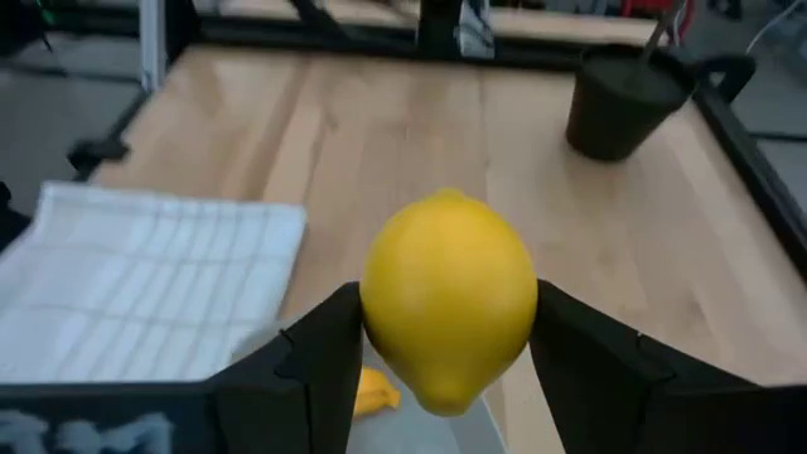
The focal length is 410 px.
Question: check: width of the lemon < 2 cm? Yes or no?
Answer: no

Question: Tell me the distance between the camera and the lemon. In centimetres, please. Reply in plain English.
Answer: It's roughly 8.0 cm from the lens.

